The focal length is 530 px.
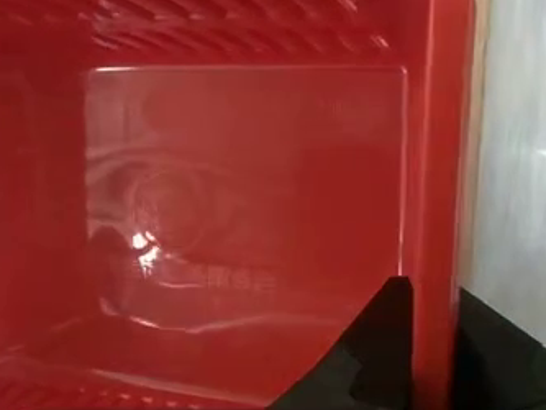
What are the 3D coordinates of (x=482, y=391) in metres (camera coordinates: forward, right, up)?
(0.064, 0.027, -0.024)

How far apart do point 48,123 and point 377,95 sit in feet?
0.40

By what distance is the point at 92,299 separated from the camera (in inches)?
8.48

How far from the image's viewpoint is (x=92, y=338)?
8.49 inches

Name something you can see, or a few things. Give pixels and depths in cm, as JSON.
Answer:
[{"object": "red basket", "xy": [156, 169], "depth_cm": 19.8}]

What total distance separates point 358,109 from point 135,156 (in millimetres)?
84

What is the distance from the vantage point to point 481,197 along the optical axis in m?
0.17

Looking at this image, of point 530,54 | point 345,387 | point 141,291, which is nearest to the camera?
point 345,387

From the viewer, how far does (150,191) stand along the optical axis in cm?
20.0

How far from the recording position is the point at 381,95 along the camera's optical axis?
160 millimetres

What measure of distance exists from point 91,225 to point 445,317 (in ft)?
0.55

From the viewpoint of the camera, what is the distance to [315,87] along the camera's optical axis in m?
0.17

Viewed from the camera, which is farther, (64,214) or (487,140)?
(64,214)

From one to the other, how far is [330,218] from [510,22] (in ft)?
0.30

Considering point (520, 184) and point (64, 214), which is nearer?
point (520, 184)

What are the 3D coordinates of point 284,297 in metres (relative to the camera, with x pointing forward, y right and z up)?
(0.184, 0.005, -0.032)

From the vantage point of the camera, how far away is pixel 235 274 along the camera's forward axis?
0.19m

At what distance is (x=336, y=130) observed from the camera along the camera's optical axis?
0.550 feet
